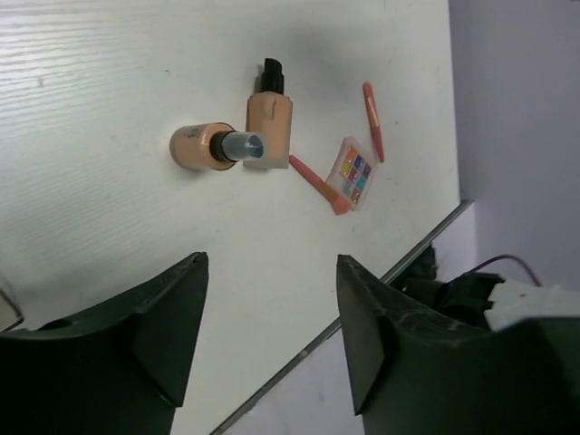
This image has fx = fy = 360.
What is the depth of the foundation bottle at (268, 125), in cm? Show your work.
True size ≈ 10.1 cm
Opposite edges: (266, 167), (272, 59)
Size in pixels = √((272 − 266)² + (167 − 59)²) = 108 px
Distance from the camera = focal length × true size ÷ size in pixels = 360 × 10.1 ÷ 108 = 33.7 cm
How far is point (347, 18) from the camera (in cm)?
41.7
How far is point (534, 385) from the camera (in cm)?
3.6
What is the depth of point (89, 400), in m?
0.063
